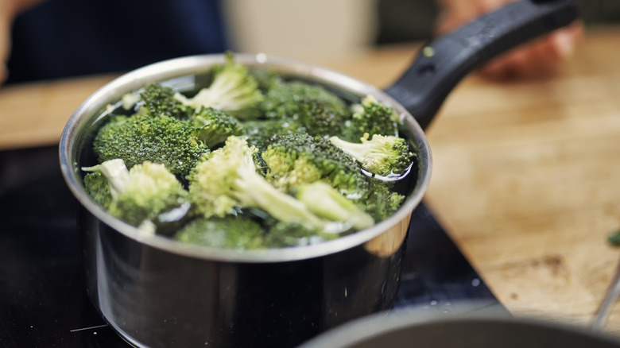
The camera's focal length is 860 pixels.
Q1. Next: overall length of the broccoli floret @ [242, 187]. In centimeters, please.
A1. My estimate is 5.8 cm.

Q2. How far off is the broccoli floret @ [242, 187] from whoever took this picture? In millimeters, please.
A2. Roughly 360 mm.

